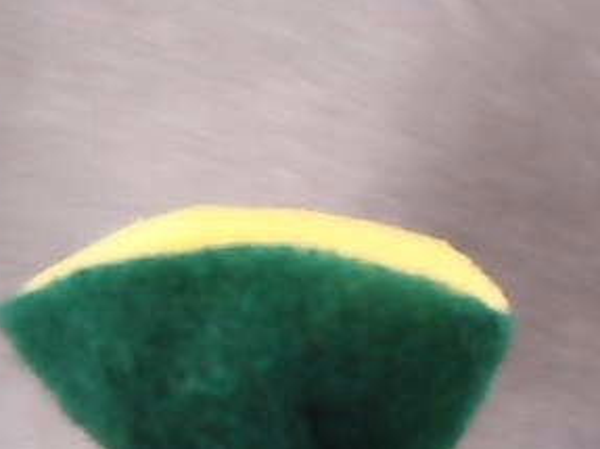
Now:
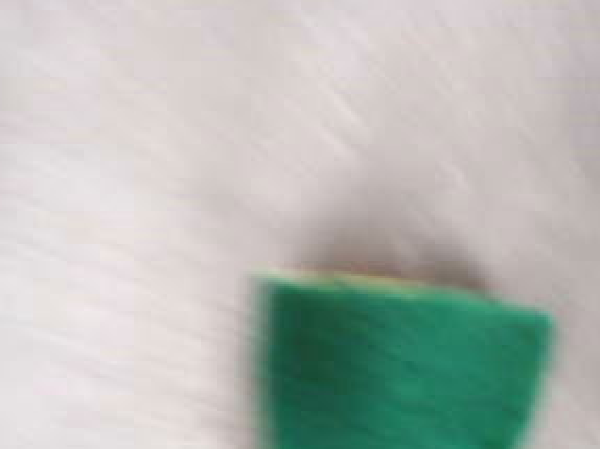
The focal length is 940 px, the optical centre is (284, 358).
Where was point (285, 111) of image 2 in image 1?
[239, 151]
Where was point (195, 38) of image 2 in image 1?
[160, 90]
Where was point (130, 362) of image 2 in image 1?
hidden
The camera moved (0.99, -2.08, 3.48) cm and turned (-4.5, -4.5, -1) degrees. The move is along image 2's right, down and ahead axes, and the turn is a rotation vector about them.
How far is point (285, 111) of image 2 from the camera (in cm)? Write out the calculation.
Same point in image 1: (239, 151)
Lens distortion: small
Corrected for the turn = (239, 151) rotated by (4.5, 4.5, 1) degrees = (317, 72)
Shift in y = 72 - 111 = -39 px
Pixels from centre = 72 - 358 = -286 px
Depth = (focal length × move down - pixels from centre × move ahead) / shift = (940 × (-2.08) - (-286) × 3.48) / (-39) = (-1955.2 - (-995.28)) / (-39) = -959.92 / (-39) = 24.6 cm
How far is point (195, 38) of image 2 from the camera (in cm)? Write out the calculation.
Same point in image 1: (160, 90)
Lens distortion: small
Corrected for the turn = (160, 90) rotated by (4.5, 4.5, 1) degrees = (238, 9)
Shift in x = 238 - 195 = 43 px
Pixels from centre = 238 - 284 = -46 px
Depth = (focal length × move right - pixels from centre × move ahead) / shift = (940 × 0.99 - (-46) × 3.48) / 43 = (930.6 - (-160.08)) / 43 = 1090.68 / 43 = 25.4 cm
